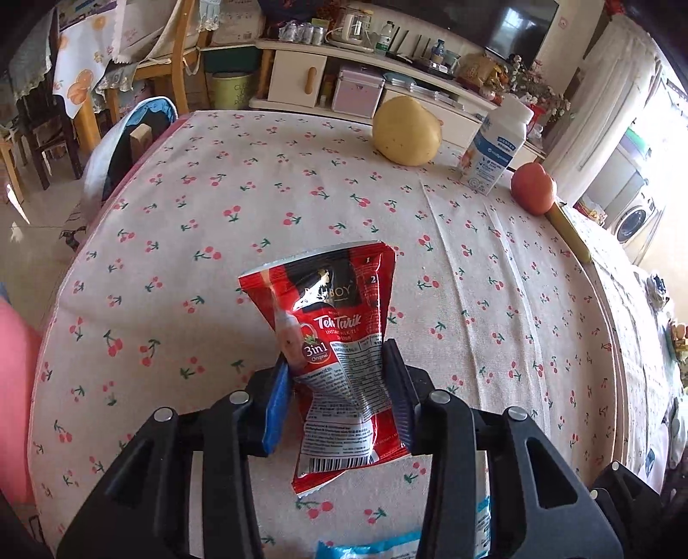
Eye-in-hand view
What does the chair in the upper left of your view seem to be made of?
Light-coloured wood
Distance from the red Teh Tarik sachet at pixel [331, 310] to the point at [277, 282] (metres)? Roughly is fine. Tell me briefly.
Approximately 0.03m.
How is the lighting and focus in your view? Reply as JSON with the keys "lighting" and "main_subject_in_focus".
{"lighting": "bright indoor daylight", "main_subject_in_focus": true}
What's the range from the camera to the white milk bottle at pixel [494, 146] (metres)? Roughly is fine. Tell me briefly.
Looks like 0.24m.
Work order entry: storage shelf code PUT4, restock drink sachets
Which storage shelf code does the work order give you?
The storage shelf code is PUT4.
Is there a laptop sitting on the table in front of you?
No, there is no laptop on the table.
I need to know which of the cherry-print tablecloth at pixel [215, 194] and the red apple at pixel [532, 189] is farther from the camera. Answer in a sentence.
It's the red apple.
